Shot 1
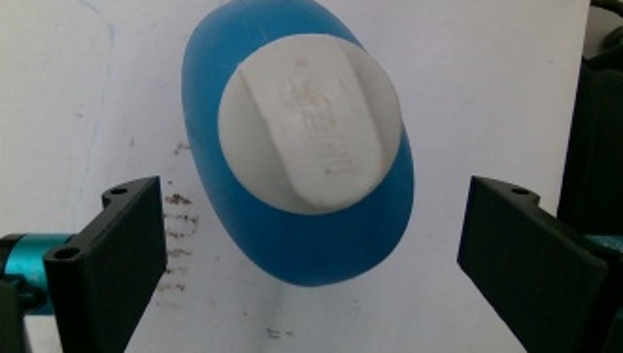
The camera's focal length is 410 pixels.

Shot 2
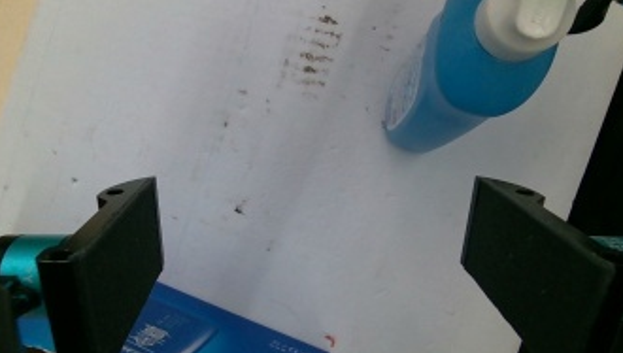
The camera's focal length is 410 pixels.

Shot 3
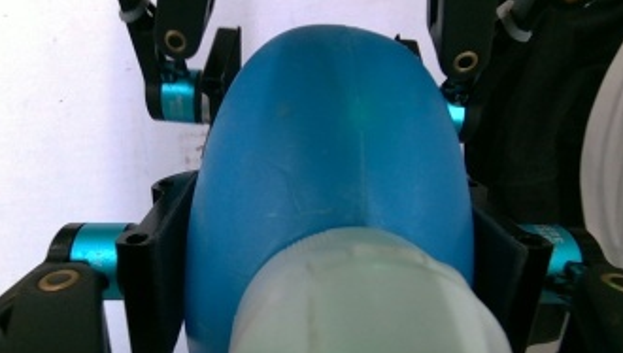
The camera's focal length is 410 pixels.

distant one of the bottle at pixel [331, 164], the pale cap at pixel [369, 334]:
the bottle
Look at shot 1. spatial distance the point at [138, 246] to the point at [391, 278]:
0.200 m
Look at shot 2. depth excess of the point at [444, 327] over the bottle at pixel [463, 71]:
0.152 m
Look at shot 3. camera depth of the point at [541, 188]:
0.408 m
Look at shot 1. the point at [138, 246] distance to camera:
0.088 m
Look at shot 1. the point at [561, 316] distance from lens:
0.076 m
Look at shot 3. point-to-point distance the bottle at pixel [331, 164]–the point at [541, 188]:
0.400 m
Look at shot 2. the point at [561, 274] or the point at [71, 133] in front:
the point at [561, 274]
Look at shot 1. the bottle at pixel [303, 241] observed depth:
0.094 m
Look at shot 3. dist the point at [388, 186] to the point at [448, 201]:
0.014 m
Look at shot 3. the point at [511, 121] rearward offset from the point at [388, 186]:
0.344 m
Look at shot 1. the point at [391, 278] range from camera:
0.261 m
